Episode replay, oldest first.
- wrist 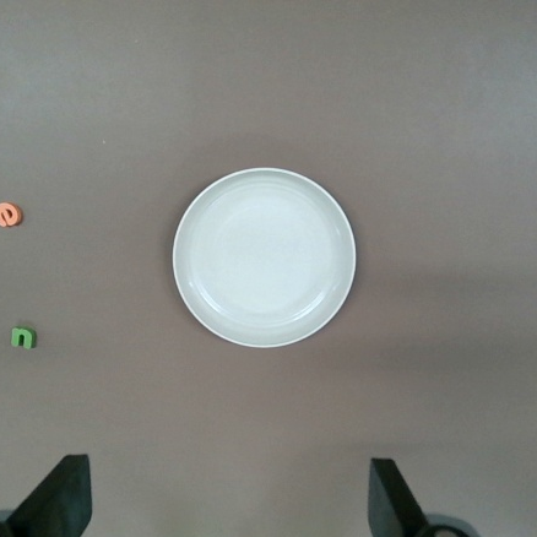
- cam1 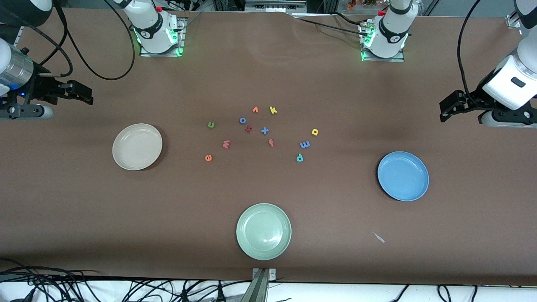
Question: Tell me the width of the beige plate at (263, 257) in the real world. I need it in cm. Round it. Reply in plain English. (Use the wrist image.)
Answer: Around 20 cm, I'd say.

